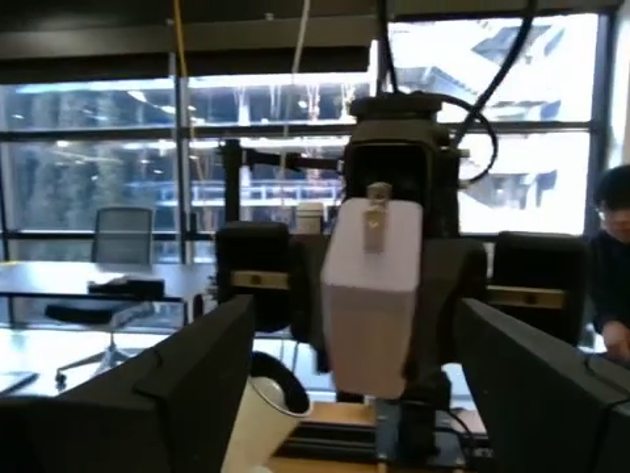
### What distance along the pointing axis separates the jaws from the white charger block at (378, 354) in millimetres? Tell me briefly.
20 mm forward.

### Determine whether the gripper is lined up with the white charger block at (378, 354) to a tolerance of 10 mm.
no

